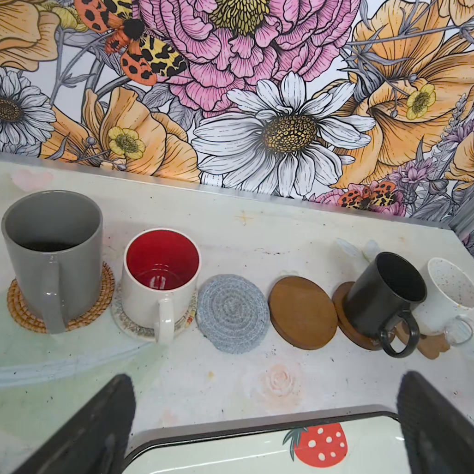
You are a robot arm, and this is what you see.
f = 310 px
In the direction the gripper is pointing, how far off is the grey-blue crochet coaster near (231, 307)?
1. 27 cm
2. 48 cm
1
gripper to the grey mug near (53, 220): go left or go right?
1. right
2. left
2
Does the grey-blue crochet coaster near (231, 307) lie on the left-hand or right-hand side of the gripper?
1. left
2. right
1
How far forward must the end effector still travel before its fingertips come level with the grey mug near (53, 220)?
1. 17 cm
2. 12 cm
3. 34 cm
4. 24 cm
4
For alignment with the black mug near (388, 290), is a left correction of the hand required?
1. Yes
2. No
2
Q: lateral offset of the rattan coaster near (22, 316) from the end effector's fingertips.
1. 26 cm to the left
2. 26 cm to the right
1
i need the depth for the rattan coaster near (22, 316)
1. 21 cm
2. 55 cm
3. 13 cm
4. 34 cm
4
What's the depth to the black mug near (388, 290)?
1. 41 cm
2. 77 cm
1
